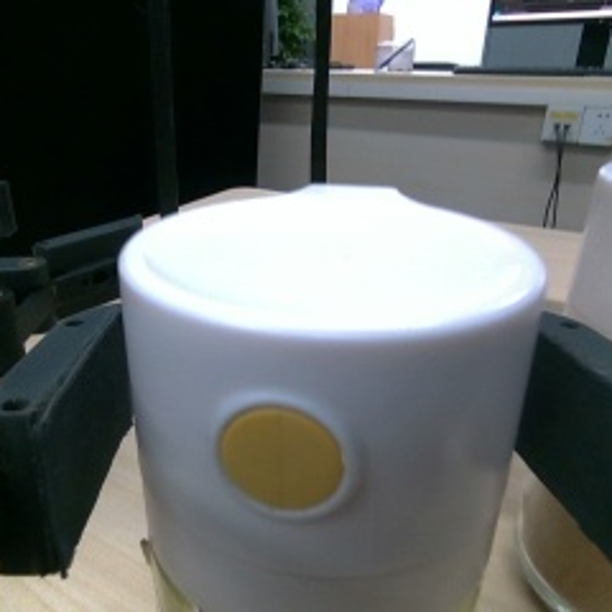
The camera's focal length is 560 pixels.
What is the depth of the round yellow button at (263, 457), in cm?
7.0
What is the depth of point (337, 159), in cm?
167.1
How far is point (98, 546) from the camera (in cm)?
19.4
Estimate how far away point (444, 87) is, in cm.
145.4
